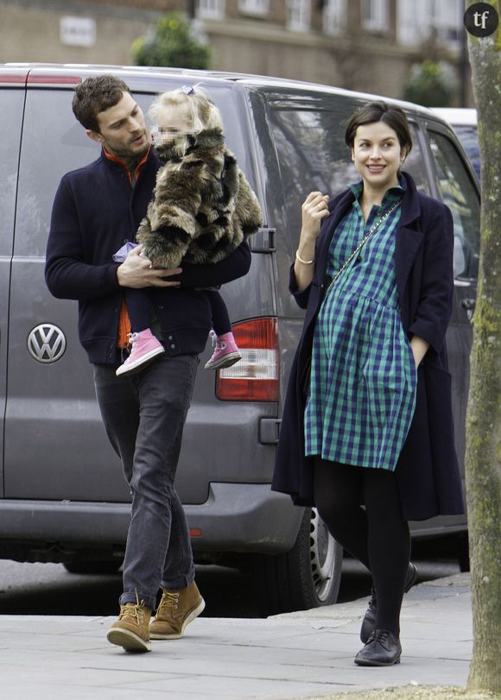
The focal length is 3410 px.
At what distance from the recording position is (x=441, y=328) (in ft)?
34.3

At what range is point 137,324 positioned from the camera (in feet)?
35.6

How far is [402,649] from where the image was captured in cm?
1120

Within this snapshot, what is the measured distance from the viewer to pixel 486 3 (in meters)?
9.18

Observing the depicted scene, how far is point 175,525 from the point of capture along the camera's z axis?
37.5 feet

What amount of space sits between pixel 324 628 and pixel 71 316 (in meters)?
1.52

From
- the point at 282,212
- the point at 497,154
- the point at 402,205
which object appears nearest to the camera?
the point at 497,154

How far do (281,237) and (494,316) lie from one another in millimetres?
3619

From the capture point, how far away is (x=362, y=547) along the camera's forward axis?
429 inches

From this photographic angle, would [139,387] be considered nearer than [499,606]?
No

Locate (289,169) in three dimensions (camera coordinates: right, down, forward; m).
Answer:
(0.15, -0.70, 13.30)

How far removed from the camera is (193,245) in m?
10.9

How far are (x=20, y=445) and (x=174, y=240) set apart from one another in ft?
6.69

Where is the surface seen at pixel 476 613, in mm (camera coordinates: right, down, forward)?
(611, 712, 9219)

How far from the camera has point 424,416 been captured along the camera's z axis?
1042cm

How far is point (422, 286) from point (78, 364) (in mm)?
2336

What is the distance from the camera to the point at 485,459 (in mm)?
9211

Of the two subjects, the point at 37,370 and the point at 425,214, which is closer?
the point at 425,214

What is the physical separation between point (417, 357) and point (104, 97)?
4.58ft

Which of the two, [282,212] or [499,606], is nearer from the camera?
[499,606]

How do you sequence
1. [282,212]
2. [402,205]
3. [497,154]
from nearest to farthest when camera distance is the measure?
[497,154], [402,205], [282,212]

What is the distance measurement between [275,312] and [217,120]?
159 cm

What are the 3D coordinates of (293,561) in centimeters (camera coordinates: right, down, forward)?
(17, 82, 1316)
